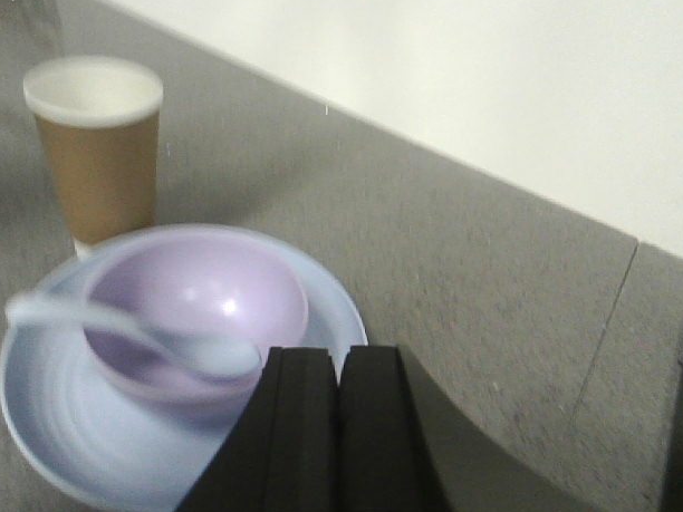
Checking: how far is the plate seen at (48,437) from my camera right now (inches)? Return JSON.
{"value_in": 12.1}
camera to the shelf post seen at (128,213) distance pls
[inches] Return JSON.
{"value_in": null}
